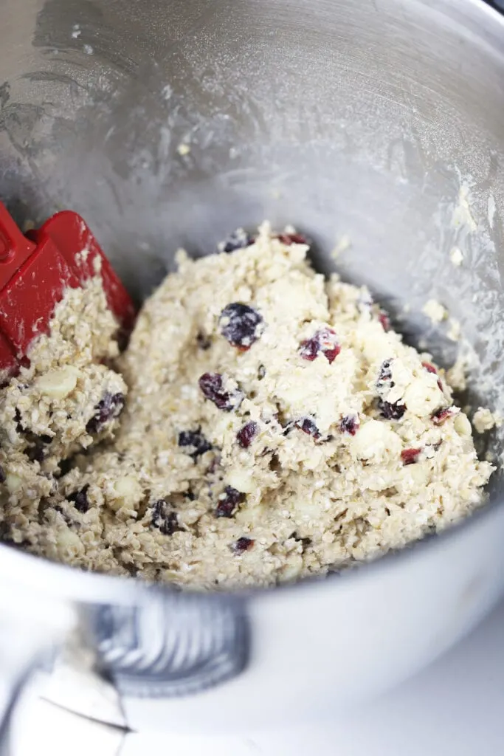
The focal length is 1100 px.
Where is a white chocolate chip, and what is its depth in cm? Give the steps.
Position in the image: (375, 441)
Edge pixels: (350, 444), (400, 439)
Span in pixels = sqrt((400 - 350)^2 + (444 - 439)^2) = 50 px
Actual span: about 1.3 cm
Distance from the camera = focal length * actual span / span in pixels = 1100 * 1.3 / 50 = 28.6 cm
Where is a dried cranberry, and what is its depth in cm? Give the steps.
Position in the image: (240, 325)
Edge pixels: (230, 304), (251, 345)
Span in pixels = sqrt((251 - 230)^2 + (345 - 304)^2) = 46 px
Actual span: about 1.2 cm
Distance from the camera = focal length * actual span / span in pixels = 1100 * 1.2 / 46 = 28.7 cm
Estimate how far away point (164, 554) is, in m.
0.266
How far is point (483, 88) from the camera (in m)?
0.266
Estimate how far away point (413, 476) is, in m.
0.272
